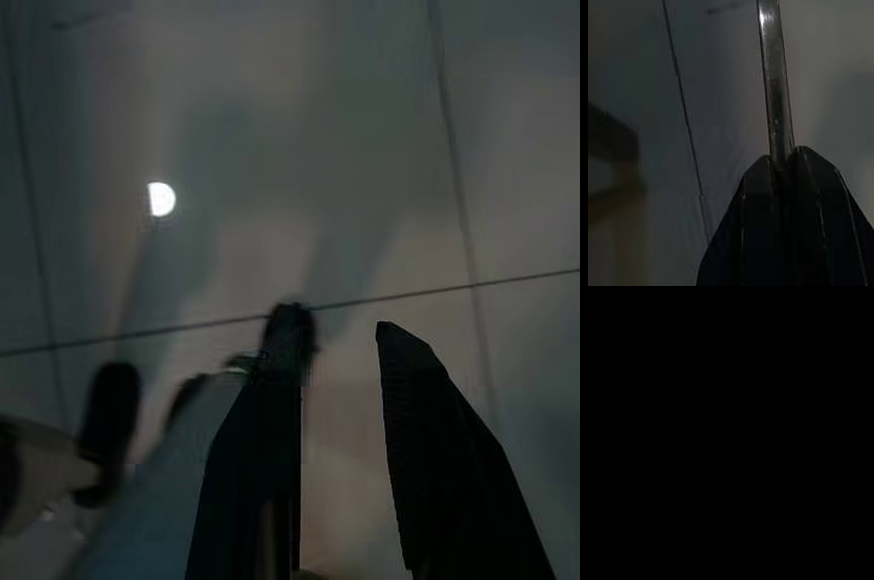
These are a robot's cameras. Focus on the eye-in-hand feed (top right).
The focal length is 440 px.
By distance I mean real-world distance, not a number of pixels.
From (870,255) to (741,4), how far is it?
0.72 m

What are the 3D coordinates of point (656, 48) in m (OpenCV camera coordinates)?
(-0.127, -0.161, 0.752)

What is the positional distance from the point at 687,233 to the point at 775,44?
633 mm

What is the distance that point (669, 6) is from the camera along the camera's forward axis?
760mm

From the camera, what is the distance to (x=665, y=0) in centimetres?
76.2

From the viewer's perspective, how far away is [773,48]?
0.11m

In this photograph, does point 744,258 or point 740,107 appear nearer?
point 744,258

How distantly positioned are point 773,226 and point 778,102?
0.04m

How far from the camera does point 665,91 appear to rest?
740mm

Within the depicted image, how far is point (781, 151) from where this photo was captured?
104 mm

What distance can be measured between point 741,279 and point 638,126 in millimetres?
682

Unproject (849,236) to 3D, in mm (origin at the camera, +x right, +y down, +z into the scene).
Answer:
(21, 16, 78)

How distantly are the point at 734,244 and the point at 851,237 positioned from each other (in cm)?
2.1

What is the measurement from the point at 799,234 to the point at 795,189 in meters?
0.01

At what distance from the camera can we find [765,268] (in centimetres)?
7.3

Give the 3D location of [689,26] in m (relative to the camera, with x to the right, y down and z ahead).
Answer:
(-0.070, -0.199, 0.751)

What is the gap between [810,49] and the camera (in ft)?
2.42

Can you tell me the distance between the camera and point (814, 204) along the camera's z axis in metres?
0.08

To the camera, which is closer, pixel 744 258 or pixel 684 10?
pixel 744 258

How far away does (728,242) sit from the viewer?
8.2 cm
